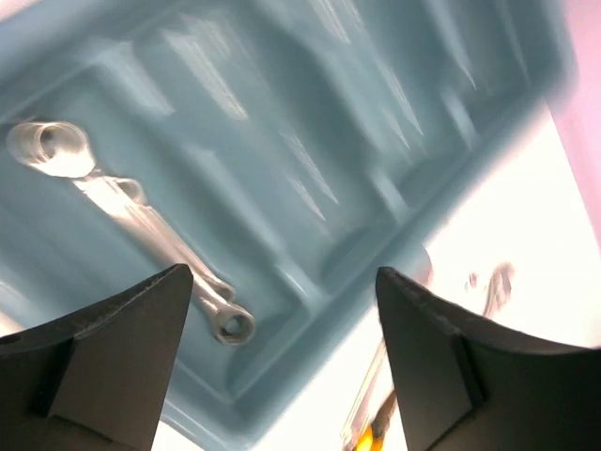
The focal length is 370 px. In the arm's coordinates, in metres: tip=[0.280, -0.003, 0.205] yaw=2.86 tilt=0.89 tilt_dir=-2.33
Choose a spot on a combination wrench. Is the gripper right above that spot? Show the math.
Combination wrench: at (141, 235)
Spot straight below the gripper: (184, 227)
Gap right in the image ~ -0.034 m
Gap up in the image ~ -0.005 m
Image right, in the arm's axes = (cos(yaw), sin(yaw)) = (cos(2.86), sin(2.86)) = (-0.961, 0.278)
Image up, in the arm's axes = (-sin(yaw), cos(yaw)) = (-0.278, -0.961)
Move = gap right * image right + gap up * image up = -0.034 * (-0.961, 0.278) + (-0.005) * (-0.278, -0.961) = (0.034, -0.005) m
Target = tip + move = (0.280, -0.003) + (0.034, -0.005) = (0.314, -0.008) m
Length of the move = sqrt(0.034**2 + (-0.005)**2) = 0.034 m
Lined up (within 0.02 m)? 0.034 >= 0.02, so no
